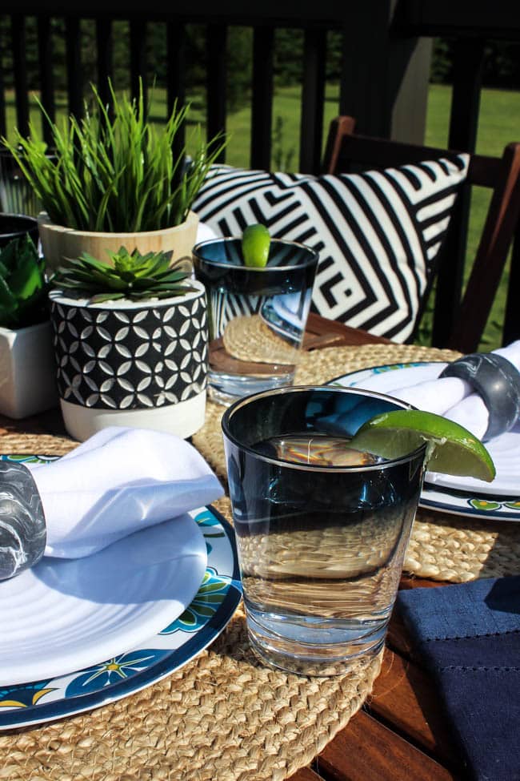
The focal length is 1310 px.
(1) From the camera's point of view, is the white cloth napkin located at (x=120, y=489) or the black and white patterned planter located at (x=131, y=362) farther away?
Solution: the black and white patterned planter
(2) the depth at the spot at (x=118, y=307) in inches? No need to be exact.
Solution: about 37 inches
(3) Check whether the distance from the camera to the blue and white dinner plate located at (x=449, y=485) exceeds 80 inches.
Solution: nope
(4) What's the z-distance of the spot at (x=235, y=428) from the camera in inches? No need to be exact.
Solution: about 28 inches
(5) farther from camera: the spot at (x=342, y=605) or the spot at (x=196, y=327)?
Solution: the spot at (x=196, y=327)
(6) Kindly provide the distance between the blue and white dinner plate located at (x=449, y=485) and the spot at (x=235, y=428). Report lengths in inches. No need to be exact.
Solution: about 8 inches
